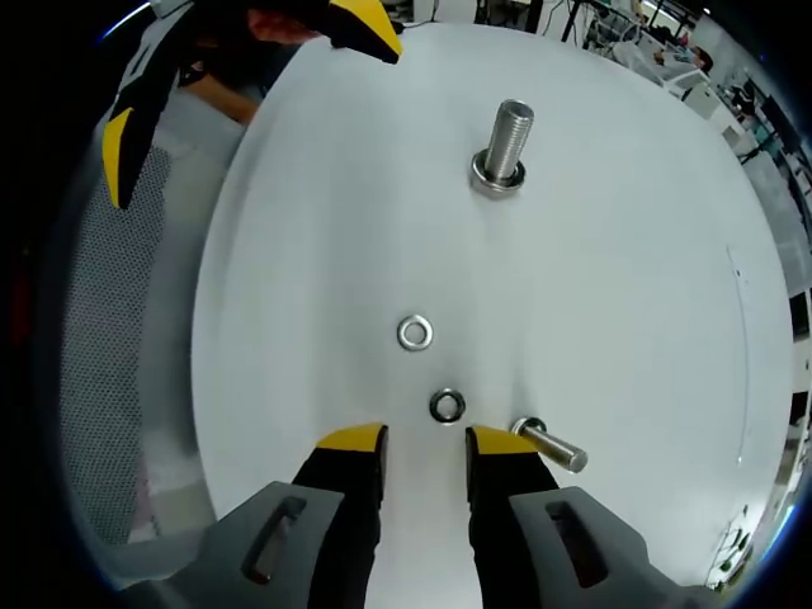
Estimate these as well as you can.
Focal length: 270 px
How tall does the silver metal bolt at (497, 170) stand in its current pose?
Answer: roughly 66mm
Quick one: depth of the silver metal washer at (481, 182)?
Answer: roughly 152mm
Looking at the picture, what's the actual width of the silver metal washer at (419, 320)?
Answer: roughly 18mm
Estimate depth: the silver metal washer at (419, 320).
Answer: roughly 146mm
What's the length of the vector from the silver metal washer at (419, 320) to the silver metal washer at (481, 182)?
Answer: roughly 95mm
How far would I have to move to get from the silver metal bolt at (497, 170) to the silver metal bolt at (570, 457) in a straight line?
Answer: roughly 154mm
